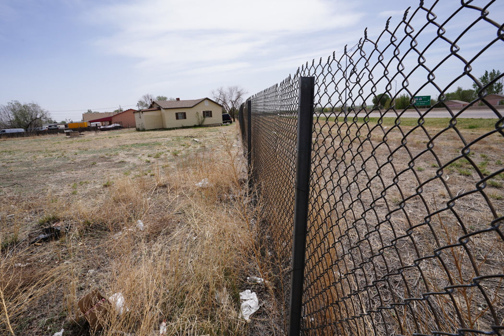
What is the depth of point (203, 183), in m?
5.23
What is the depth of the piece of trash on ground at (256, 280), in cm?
270.7
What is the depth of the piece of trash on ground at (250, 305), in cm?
238.3
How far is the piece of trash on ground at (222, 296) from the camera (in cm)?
237.1
